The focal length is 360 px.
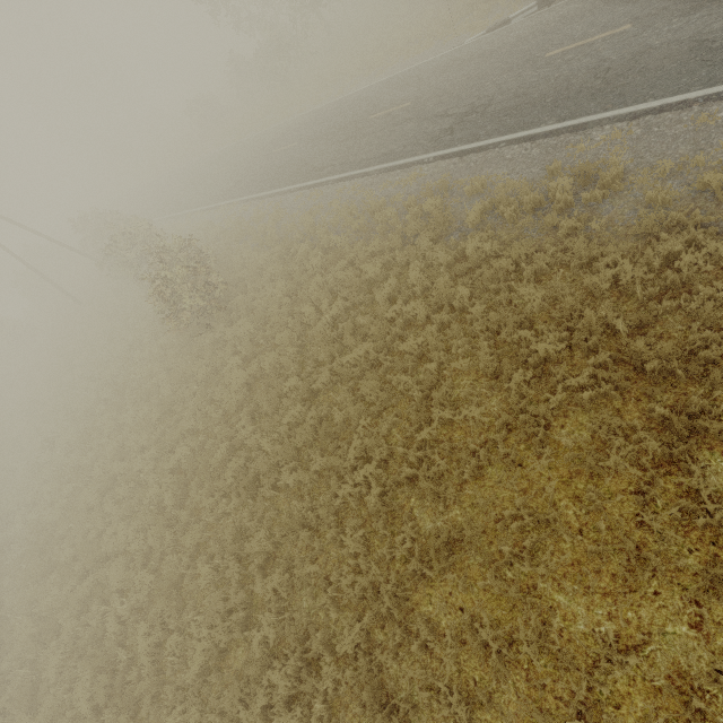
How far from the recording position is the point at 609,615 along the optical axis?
16.0 feet

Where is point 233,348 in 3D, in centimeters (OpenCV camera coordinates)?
(-459, -46, 1294)

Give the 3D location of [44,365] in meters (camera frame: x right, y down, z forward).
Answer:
(-20.35, 0.25, 23.22)

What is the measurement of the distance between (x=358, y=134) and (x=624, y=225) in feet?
40.8

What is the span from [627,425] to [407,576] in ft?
14.7

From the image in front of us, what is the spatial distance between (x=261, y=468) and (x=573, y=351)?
282 inches

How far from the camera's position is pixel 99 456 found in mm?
14094

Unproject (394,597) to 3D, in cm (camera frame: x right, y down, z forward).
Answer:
(57, 401, 615)

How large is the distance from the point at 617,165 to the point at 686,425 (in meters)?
5.73

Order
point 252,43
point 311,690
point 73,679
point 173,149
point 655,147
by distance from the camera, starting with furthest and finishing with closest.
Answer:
1. point 252,43
2. point 173,149
3. point 73,679
4. point 655,147
5. point 311,690

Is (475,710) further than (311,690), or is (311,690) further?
(311,690)

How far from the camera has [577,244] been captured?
24.0ft

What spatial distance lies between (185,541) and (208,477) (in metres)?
1.79

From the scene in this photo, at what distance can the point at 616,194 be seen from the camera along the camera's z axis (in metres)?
7.91

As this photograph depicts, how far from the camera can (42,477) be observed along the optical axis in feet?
49.4

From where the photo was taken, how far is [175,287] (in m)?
13.2

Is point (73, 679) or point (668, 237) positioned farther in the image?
point (73, 679)

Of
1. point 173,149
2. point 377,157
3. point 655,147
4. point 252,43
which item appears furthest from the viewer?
point 252,43

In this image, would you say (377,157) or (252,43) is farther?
(252,43)

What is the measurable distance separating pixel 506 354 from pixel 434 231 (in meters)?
4.74

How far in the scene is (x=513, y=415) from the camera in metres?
6.60

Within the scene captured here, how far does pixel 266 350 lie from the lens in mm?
12141
